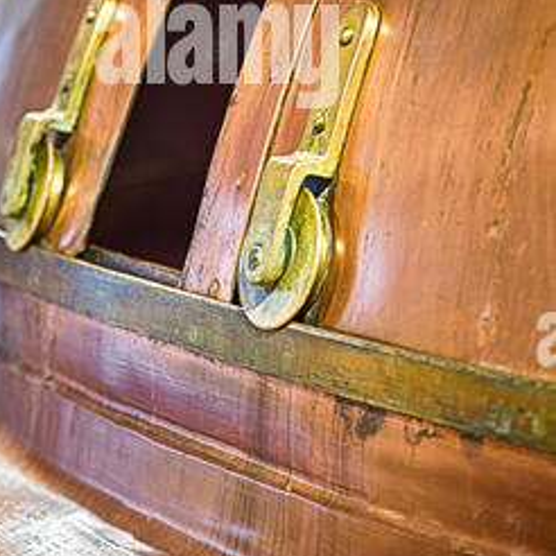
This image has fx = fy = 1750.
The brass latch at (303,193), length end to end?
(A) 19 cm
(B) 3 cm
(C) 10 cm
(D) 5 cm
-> A
